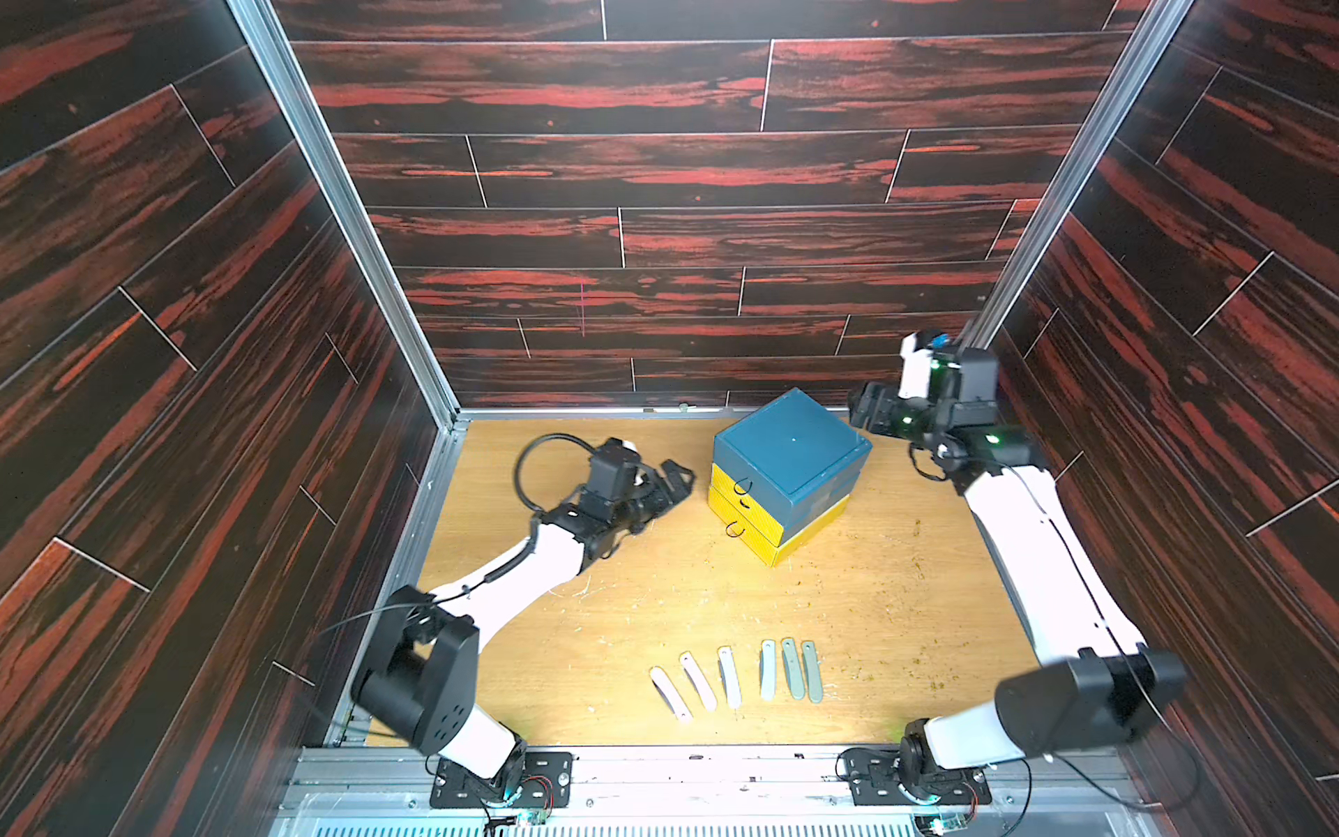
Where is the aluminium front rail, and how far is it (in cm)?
(647, 792), 74.6 cm
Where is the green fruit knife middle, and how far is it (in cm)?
(790, 660), 85.8 cm
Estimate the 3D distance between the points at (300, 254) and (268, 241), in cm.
6.8
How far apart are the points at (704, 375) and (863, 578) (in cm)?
54.9
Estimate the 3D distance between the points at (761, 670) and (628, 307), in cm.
71.6
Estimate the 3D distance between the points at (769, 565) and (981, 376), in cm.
52.4
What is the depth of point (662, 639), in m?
0.892
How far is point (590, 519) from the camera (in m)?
0.652
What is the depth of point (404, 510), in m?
1.103
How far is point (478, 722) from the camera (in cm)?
55.8
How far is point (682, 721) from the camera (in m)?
0.806
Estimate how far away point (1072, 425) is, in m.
0.842
